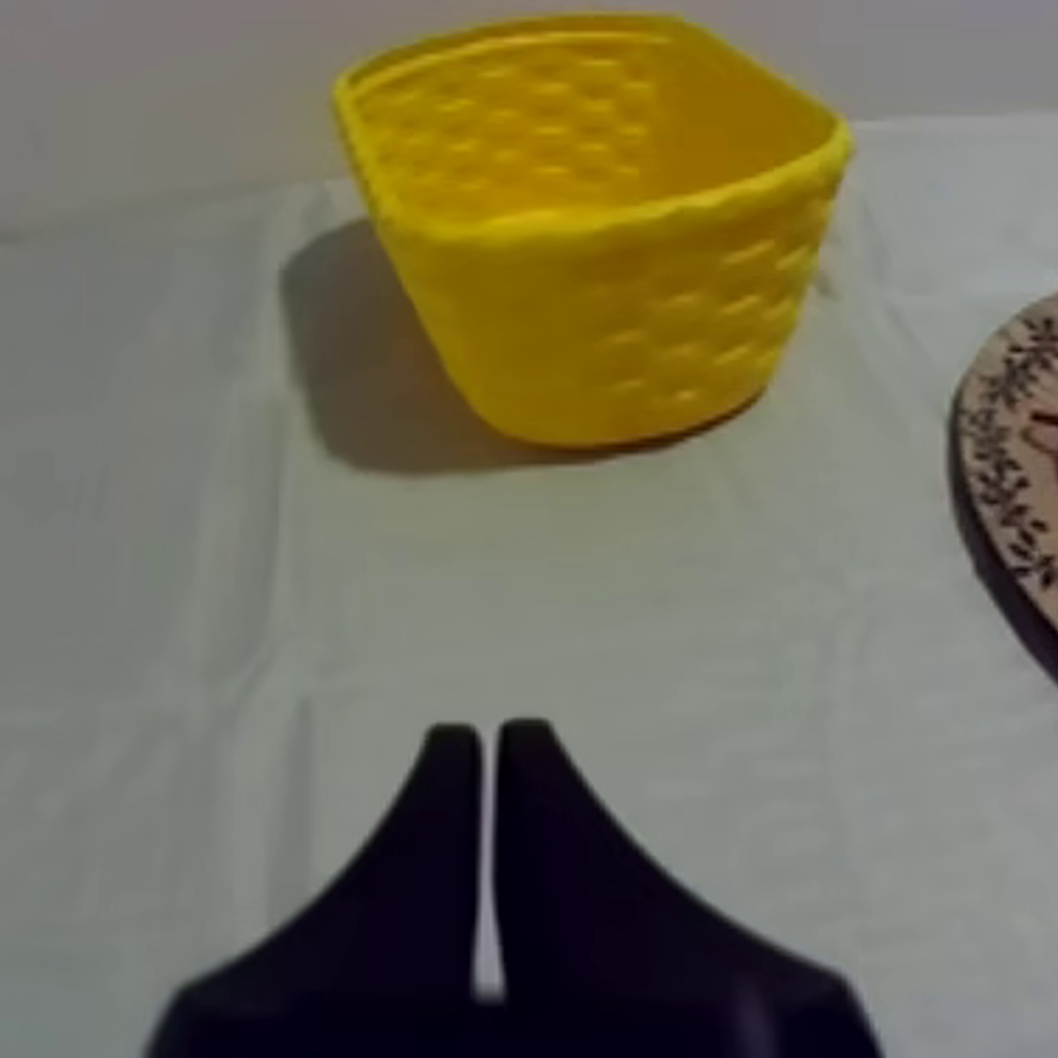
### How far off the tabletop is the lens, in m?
0.284

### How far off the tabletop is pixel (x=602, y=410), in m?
0.023

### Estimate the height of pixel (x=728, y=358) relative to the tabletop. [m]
0.036

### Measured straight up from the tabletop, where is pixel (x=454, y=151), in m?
0.052

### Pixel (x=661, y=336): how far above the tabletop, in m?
0.057

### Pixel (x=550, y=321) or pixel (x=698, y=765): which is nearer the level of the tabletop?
pixel (x=698, y=765)

